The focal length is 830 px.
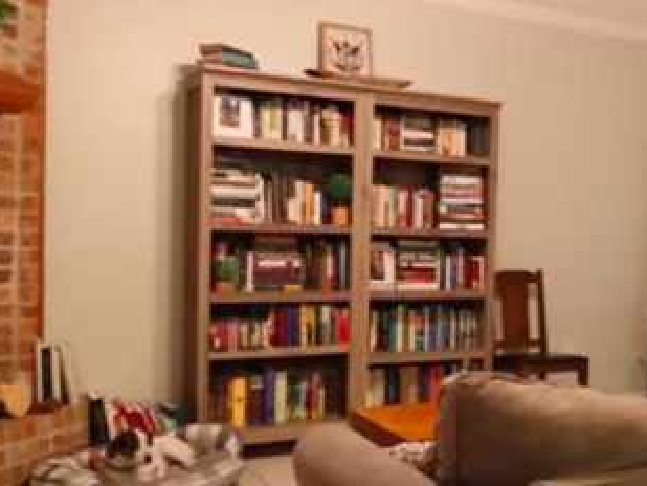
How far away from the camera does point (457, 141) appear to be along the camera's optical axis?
14.7 feet

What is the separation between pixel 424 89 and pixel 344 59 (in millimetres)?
525

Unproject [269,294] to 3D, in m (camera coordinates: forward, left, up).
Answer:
(4.11, 0.24, -0.25)

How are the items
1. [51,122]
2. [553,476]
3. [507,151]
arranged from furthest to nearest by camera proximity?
[507,151], [51,122], [553,476]

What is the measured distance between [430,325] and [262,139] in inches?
53.0

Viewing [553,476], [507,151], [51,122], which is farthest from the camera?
[507,151]

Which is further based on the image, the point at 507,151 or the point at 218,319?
the point at 507,151

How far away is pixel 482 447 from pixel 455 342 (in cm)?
309

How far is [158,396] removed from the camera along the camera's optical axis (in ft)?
14.0

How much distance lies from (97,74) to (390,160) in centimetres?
150

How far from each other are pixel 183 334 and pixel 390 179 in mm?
1358

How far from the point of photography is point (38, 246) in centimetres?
391

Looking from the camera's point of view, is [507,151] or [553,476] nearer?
[553,476]

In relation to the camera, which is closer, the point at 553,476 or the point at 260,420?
the point at 553,476

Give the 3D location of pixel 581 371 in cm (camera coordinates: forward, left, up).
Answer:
(461, -148, -74)

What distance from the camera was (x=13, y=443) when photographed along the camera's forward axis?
11.6 feet

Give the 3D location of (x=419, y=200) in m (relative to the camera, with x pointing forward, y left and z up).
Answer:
(4.44, -0.53, 0.23)

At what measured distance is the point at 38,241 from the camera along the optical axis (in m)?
3.91

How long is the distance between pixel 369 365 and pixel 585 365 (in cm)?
127

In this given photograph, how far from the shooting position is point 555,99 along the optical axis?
4.99 meters

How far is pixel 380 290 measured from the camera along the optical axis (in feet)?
14.2

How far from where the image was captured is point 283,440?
4229mm

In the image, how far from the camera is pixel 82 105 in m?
4.10
